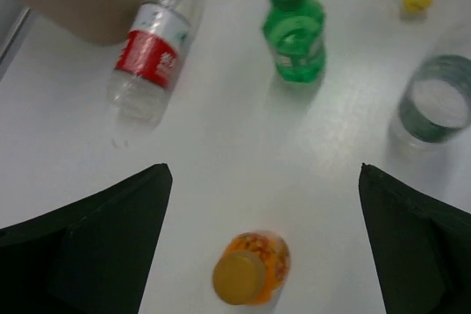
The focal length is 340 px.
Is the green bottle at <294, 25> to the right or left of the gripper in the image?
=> Right
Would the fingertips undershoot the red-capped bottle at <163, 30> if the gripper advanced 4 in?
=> Yes
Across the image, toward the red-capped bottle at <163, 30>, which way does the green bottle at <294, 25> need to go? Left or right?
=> Left
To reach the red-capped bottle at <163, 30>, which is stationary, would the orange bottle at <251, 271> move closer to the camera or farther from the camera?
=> Farther
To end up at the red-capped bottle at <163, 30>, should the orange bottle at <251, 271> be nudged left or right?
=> Left
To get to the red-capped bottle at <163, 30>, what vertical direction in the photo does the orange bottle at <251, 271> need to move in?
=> Up
